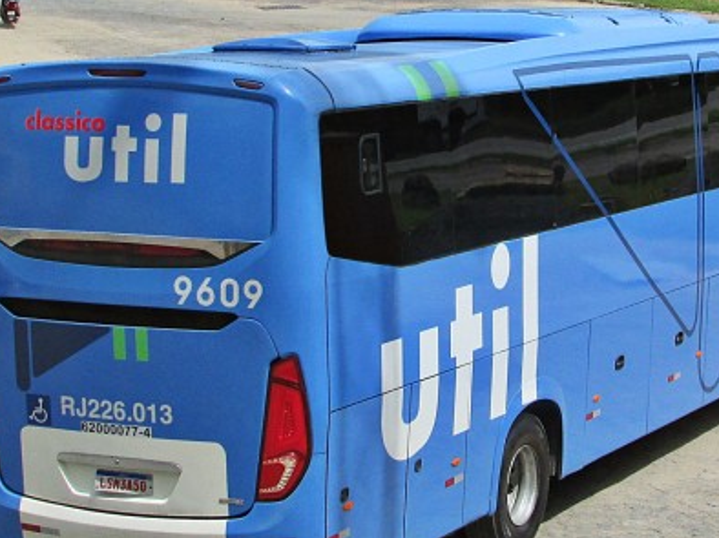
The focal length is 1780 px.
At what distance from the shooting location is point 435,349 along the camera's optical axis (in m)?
9.93

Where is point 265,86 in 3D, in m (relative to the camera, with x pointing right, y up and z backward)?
(-0.47, 0.91, -8.90)

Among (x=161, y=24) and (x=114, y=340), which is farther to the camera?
(x=161, y=24)

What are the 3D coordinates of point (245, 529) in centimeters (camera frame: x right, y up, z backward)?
(-58, -132, -906)

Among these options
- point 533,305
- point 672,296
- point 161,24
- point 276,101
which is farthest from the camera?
point 161,24

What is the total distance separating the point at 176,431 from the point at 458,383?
6.03 ft

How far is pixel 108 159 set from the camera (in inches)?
361

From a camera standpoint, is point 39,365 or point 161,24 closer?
point 39,365

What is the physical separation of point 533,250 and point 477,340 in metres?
0.91

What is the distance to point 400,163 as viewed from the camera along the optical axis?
31.7ft

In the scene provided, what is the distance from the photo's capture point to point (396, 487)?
966 centimetres

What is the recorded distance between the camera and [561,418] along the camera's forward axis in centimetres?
1152

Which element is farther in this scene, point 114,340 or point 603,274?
point 603,274

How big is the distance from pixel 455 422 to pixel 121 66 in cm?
278

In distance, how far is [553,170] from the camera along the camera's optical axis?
11.3m

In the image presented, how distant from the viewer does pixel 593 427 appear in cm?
1201

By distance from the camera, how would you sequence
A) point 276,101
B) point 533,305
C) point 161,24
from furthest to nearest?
point 161,24, point 533,305, point 276,101

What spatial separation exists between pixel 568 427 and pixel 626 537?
0.81 meters

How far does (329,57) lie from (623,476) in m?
4.58

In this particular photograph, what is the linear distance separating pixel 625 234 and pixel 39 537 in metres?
4.71

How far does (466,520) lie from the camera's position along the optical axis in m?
10.4

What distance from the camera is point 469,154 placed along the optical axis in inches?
408

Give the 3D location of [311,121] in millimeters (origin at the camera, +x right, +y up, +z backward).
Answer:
(-242, 740, -8923)
